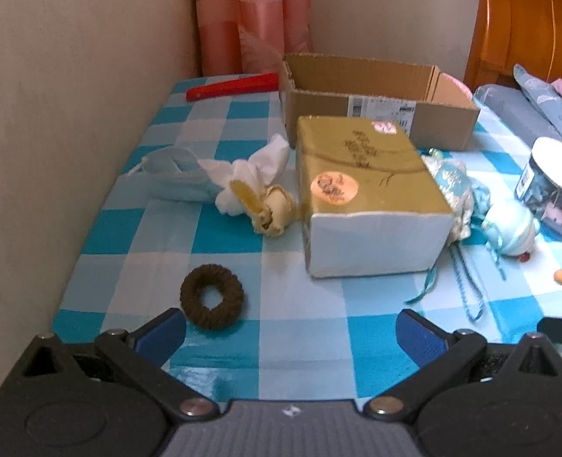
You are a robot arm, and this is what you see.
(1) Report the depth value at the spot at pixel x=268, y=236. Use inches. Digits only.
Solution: 9.8
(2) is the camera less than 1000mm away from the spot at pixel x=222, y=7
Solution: Yes.
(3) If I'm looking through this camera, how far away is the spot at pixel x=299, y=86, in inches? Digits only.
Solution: 16.0
